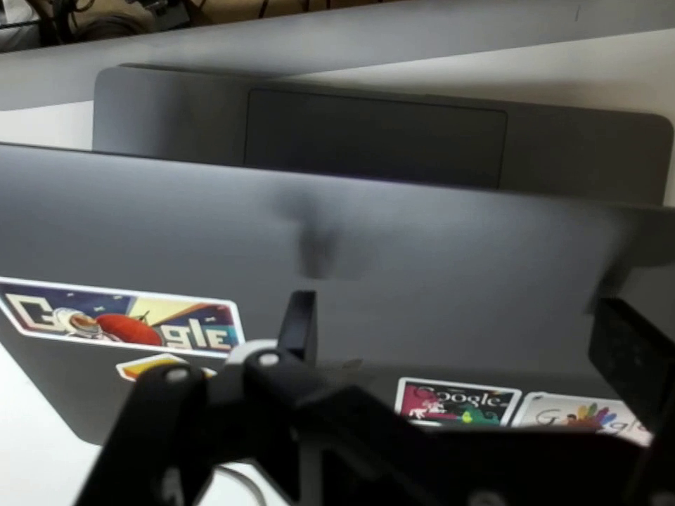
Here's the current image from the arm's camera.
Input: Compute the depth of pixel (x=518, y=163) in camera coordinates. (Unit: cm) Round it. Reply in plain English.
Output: 26 centimetres from the camera.
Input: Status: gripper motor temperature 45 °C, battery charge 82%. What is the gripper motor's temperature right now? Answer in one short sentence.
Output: The gripper motor is at 45 °C.
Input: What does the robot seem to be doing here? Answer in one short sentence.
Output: The gripper seems to be reaching over the lid of a partly open laptop, perhaps to open or close it.
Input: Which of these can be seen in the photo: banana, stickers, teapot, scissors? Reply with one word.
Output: Stickers
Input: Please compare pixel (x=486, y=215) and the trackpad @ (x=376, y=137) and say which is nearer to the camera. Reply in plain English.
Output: Pixel (x=486, y=215) is nearer.
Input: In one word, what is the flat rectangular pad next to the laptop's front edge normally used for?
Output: Pointing
